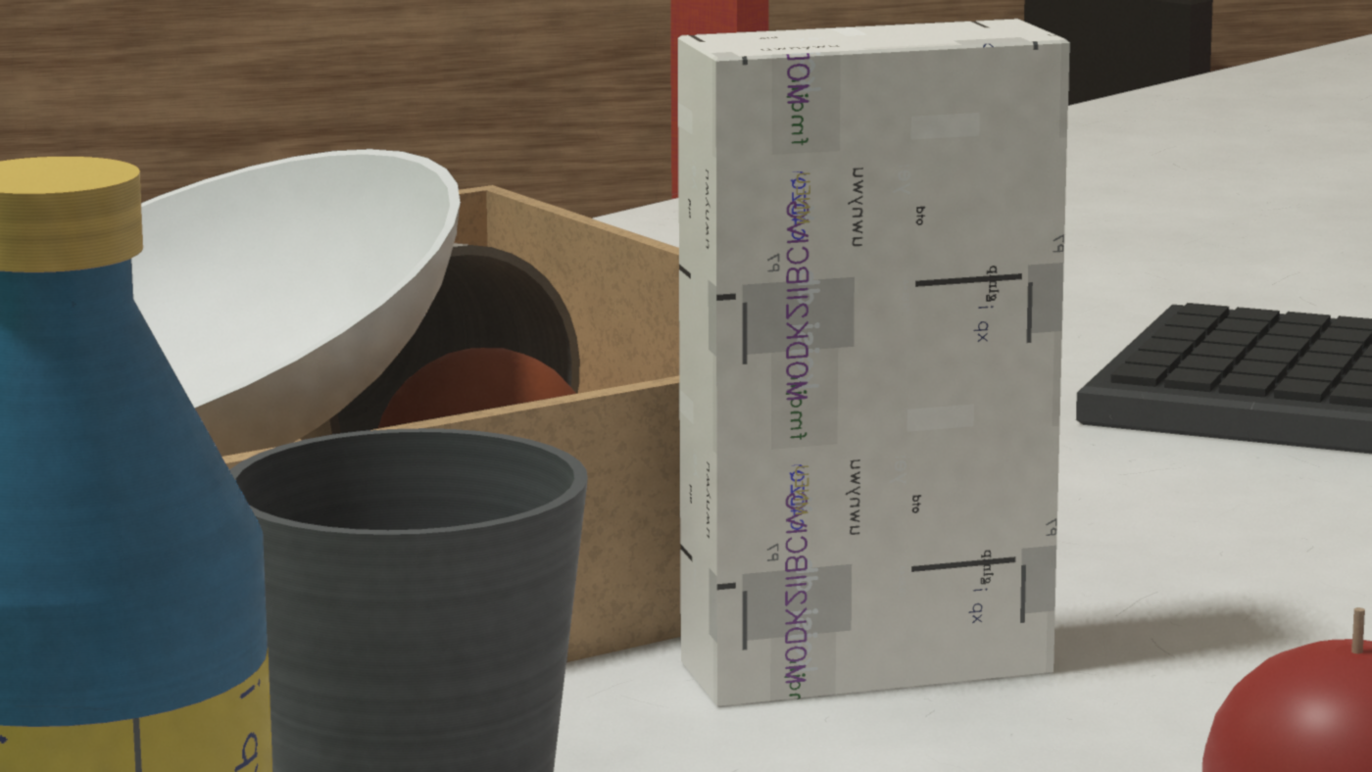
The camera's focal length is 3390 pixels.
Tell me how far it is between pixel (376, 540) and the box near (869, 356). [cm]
Close to 20.7 centimeters.
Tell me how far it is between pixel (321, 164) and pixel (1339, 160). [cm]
Close to 71.3 centimeters.
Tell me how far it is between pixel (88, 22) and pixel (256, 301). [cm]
Close to 281.7 centimeters.
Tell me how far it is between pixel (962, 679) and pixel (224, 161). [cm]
Close to 300.7 centimeters.
